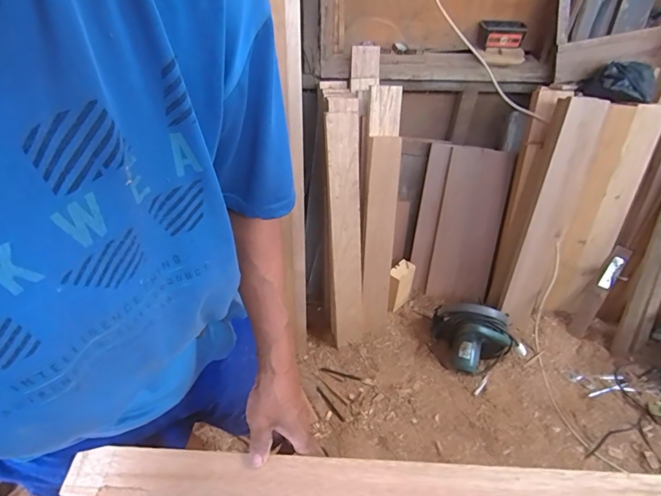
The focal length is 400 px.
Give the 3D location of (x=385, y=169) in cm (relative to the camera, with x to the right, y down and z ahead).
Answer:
(16.3, -23.2, 118.5)

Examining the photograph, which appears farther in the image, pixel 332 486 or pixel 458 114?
pixel 458 114

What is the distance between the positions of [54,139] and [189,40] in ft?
0.305

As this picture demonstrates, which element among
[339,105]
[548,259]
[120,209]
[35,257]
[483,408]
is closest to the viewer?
[35,257]

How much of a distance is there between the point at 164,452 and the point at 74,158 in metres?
0.420

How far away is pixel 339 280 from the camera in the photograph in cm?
127.7

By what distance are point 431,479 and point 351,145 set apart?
88.5 centimetres

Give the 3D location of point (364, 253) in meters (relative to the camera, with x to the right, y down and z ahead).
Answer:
(0.108, 0.016, 1.279)

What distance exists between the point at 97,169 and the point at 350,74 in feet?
3.848

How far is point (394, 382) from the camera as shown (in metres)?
1.312

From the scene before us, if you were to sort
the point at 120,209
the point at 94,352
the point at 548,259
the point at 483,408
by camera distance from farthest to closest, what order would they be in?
the point at 548,259
the point at 483,408
the point at 94,352
the point at 120,209

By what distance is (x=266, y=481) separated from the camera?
47.6 cm

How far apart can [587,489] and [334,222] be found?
0.868 m

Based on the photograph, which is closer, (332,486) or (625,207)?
(332,486)

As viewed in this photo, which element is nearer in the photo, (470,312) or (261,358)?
(261,358)

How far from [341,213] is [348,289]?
24.9 cm

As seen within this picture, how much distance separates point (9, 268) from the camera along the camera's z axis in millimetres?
217

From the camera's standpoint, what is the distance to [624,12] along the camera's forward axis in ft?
3.802

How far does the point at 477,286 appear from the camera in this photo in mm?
1535

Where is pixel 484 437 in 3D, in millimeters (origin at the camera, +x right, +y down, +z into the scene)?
(460, 566, 1205)

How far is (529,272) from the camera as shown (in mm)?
1400

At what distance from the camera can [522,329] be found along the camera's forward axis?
4.882 ft

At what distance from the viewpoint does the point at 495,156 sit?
1456mm
